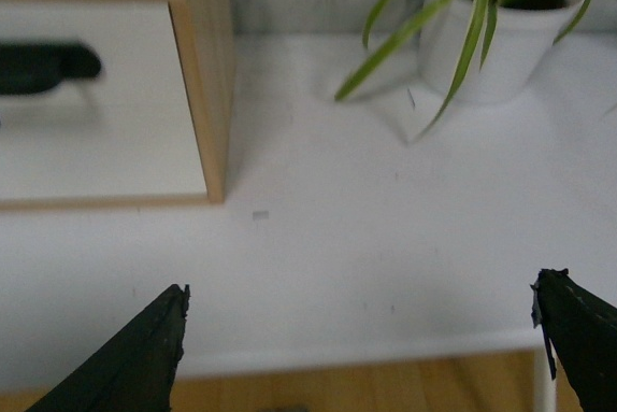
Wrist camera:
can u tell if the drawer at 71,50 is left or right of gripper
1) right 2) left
2)
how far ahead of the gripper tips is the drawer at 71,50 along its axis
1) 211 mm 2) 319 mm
1)
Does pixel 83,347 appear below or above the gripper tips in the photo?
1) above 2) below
2)
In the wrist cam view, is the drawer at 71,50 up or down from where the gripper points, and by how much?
10 mm up
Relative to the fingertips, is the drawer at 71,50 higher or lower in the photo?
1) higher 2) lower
1)
